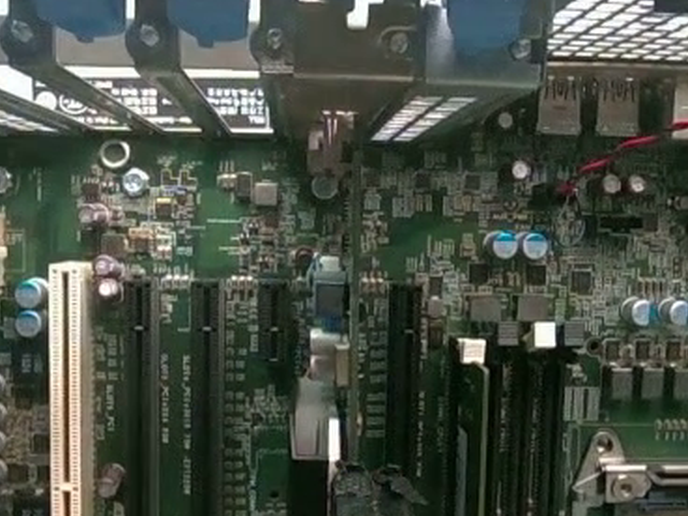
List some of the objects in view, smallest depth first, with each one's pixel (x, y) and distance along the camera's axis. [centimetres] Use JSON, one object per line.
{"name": "silver cylindrical capacitor", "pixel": [32, 294], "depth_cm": 22.2}
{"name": "silver cylindrical capacitor", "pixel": [28, 324], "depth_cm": 22.2}
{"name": "silver cylindrical capacitor", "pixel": [111, 477], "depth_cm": 22.6}
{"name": "black PCIe slot", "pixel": [404, 305], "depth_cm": 23.0}
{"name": "silver cylindrical capacitor", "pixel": [636, 311], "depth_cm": 23.2}

